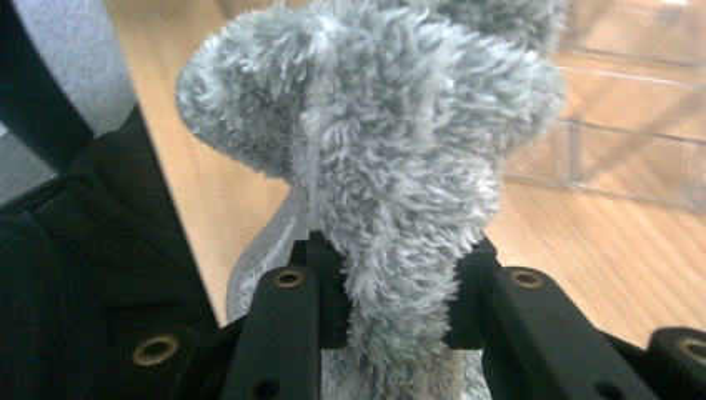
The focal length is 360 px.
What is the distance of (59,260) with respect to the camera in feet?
0.811

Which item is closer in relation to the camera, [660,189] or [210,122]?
[210,122]

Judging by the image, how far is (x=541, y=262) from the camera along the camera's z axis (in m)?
0.174

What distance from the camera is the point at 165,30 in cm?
23.6

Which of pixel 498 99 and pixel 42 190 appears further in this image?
pixel 42 190

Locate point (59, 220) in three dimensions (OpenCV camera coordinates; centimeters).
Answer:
(-23.1, 1.7, 28.3)

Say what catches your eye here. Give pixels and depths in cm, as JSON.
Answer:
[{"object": "fluffy grey sock", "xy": [392, 150], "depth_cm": 6.9}]

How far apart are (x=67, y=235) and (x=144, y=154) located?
0.083 metres

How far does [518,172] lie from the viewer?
0.631 ft

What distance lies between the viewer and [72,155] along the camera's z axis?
41.2 cm

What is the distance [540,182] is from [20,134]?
48.2cm

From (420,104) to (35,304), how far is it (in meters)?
0.270

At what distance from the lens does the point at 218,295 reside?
17.1cm

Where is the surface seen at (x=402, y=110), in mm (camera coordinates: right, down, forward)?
(9, -16, 67)

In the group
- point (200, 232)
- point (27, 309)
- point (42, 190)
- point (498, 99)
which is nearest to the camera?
point (498, 99)

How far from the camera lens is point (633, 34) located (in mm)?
227

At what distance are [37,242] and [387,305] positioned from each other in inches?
11.15

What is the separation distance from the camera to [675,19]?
0.758 feet
